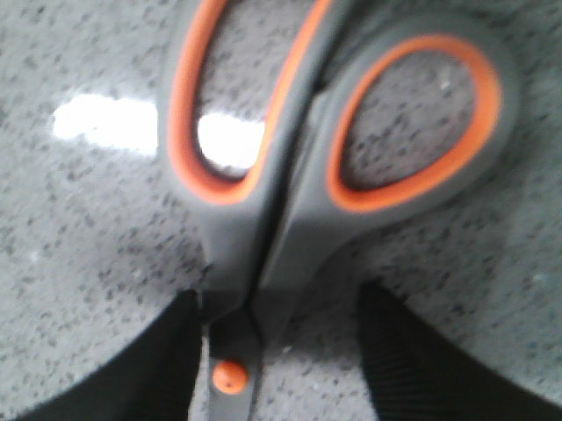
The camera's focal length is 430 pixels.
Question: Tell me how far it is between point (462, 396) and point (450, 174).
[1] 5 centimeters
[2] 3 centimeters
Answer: 1

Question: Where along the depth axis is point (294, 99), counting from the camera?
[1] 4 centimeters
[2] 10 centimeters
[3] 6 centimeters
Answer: 2

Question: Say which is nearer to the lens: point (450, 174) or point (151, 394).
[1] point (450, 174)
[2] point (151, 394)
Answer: 2

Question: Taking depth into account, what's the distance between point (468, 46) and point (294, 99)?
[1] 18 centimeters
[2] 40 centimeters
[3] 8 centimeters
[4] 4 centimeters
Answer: 4

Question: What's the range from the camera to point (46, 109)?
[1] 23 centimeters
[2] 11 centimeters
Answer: 2

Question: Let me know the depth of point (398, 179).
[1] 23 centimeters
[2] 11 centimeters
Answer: 2

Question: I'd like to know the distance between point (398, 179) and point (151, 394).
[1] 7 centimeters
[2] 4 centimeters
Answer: 1

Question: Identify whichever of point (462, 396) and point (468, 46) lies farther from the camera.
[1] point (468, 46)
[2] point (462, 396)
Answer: 1

